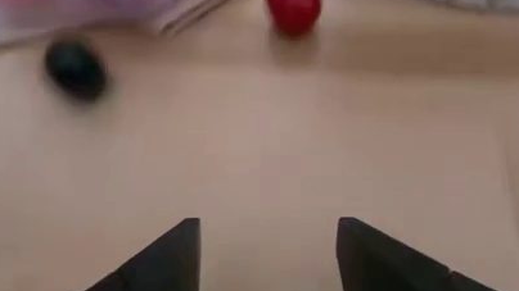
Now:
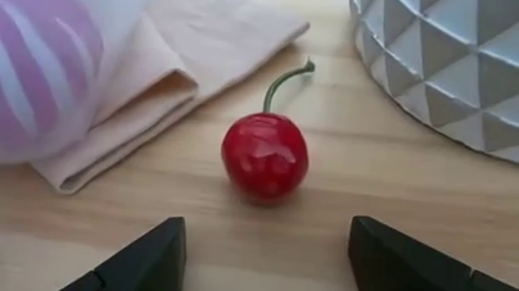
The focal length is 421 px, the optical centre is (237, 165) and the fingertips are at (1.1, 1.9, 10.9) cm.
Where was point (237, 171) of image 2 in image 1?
[275, 12]
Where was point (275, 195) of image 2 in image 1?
[300, 31]
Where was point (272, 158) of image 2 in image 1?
[298, 3]
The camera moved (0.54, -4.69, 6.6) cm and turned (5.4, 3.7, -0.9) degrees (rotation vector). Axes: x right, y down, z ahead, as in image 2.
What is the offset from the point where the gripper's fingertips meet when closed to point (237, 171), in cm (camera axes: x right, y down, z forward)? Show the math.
In image 1: (275, 12)
Lens distortion: small
Corrected for the turn = (275, 12) rotated by (-5.4, -3.7, 0.9) degrees = (249, 56)
Disparity in y = 56 - 171 = -115 px
Pixels from centre = 56 - 165 = -109 px
Depth = (focal length × move down - pixels from centre × move ahead) / disparity = (421 × (-4.69) - (-109) × 6.6) / (-115) = (-1974.49 - (-719.4)) / (-115) = -1255.09 / (-115) = 10.9 cm
Right of the camera = (x - centre x) × depth / focal length = (237 - 237) × 10.9 / 421 = 0.0 cm
Down from the camera = (y - centre y) × depth / focal length = (171 - 165) × 10.9 / 421 = 0.2 cm
Offset = (right, down, depth) - fingertips = (0.0, 0.2, 10.9) - (1.1, 1.9, 10.9) = (-1.1, -1.7, 0.0) cm
Between the fingers? maybe
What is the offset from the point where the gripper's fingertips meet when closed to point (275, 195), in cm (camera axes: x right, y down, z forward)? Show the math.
In image 1: (300, 31)
Lens distortion: small
Corrected for the turn = (300, 31) rotated by (-5.4, -3.7, 0.9) degrees = (273, 75)
Disparity in y = 75 - 195 = -120 px
Pixels from centre = 75 - 165 = -90 px
Depth = (focal length × move down - pixels from centre × move ahead) / disparity = (421 × (-4.69) - (-90) × 6.6) / (-120) = (-1974.49 - (-594)) / (-120) = -1380.49 / (-120) = 11.5 cm
Right of the camera = (x - centre x) × depth / focal length = (275 - 237) × 11.5 / 421 = 1.0 cm
Down from the camera = (y - centre y) × depth / focal length = (195 - 165) × 11.5 / 421 = 0.8 cm
Offset = (right, down, depth) - fingertips = (1.0, 0.8, 11.5) - (1.1, 1.9, 10.9) = (-0.1, -1.1, 0.6) cm
Between the fingers? maybe
